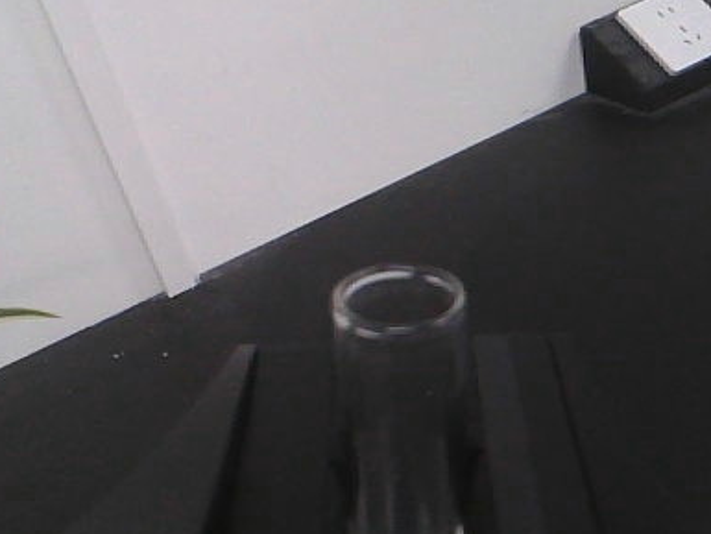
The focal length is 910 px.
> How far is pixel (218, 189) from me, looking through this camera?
74.6 cm
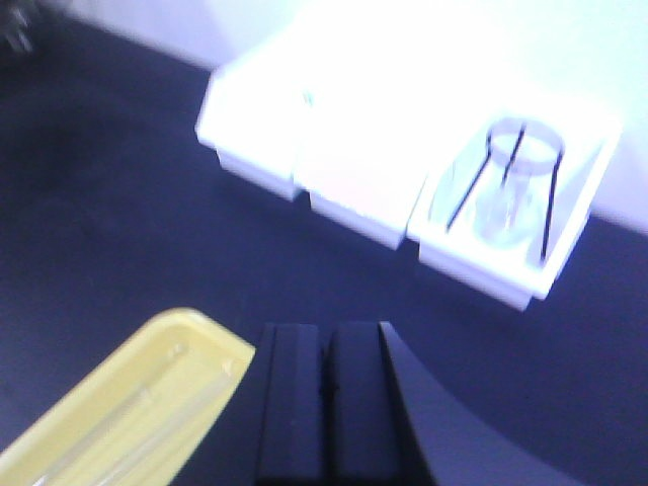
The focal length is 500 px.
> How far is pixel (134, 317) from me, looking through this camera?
53.1 cm
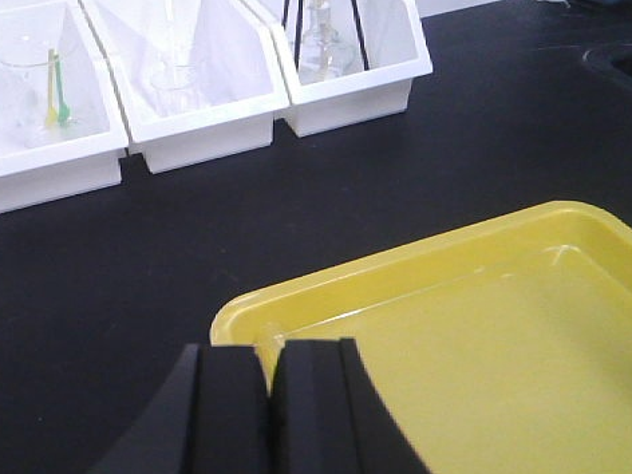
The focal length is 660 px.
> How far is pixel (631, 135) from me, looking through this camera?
68.4 cm
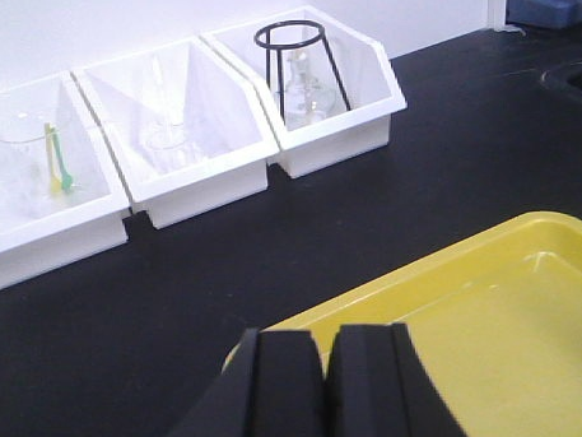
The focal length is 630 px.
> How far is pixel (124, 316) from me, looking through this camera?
56.1 cm
